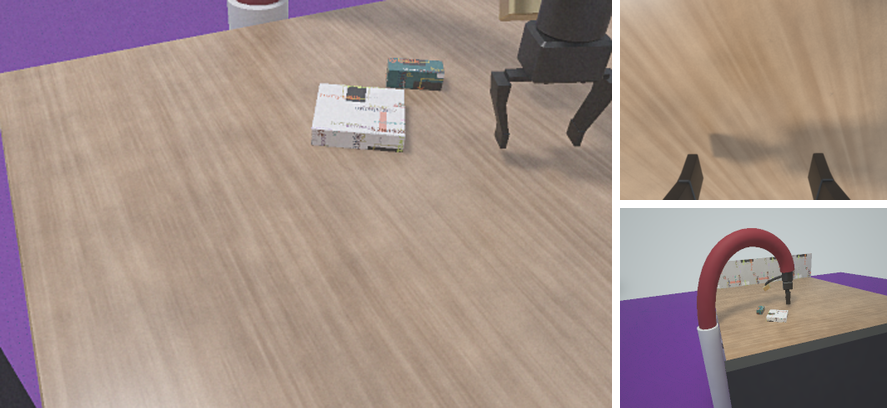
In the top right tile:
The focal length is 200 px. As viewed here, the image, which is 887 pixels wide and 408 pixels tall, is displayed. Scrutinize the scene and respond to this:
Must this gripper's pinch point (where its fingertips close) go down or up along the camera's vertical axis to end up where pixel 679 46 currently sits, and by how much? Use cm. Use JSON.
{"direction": "up", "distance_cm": 6.9}

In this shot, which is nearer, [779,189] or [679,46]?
[679,46]

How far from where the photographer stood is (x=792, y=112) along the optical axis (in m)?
0.129

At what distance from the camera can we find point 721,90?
117 mm

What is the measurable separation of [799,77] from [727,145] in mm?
71

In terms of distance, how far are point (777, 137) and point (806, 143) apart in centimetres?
2.3

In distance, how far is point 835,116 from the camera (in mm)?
132

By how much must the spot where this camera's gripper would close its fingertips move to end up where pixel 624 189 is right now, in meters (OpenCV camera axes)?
(-0.111, 0.034, 0.043)

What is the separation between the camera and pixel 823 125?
0.137m

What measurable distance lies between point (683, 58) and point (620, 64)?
0.034 metres

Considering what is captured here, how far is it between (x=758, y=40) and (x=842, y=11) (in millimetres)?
42

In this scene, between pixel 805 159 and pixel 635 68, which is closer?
pixel 635 68

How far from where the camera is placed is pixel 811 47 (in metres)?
0.105

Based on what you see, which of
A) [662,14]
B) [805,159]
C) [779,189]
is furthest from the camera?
[779,189]

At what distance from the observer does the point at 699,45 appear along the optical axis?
102 mm

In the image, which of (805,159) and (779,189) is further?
(779,189)

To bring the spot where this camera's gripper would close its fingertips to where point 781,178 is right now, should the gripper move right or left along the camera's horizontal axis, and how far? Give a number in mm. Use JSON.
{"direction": "right", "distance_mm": 22}

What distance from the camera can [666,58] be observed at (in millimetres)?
105

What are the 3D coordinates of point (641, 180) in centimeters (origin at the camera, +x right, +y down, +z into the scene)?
(-9.2, 6.6, 16.4)

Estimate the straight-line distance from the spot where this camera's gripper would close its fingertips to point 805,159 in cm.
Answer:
4.9

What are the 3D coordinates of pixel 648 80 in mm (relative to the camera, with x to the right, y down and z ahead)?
(-58, -11, 112)

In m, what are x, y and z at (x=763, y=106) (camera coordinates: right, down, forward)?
(0.006, 0.004, 0.125)

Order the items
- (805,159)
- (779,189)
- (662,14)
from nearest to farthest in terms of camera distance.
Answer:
1. (662,14)
2. (805,159)
3. (779,189)

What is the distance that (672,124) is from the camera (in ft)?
0.429

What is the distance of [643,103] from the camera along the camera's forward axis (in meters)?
0.121

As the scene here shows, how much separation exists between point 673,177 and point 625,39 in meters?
0.113

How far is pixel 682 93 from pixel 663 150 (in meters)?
0.053
